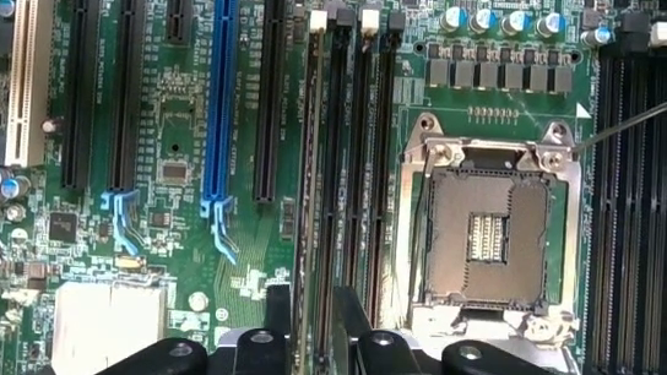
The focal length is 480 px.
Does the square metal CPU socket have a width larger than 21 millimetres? yes
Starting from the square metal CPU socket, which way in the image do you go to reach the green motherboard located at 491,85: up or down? up
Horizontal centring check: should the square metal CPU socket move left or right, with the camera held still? left
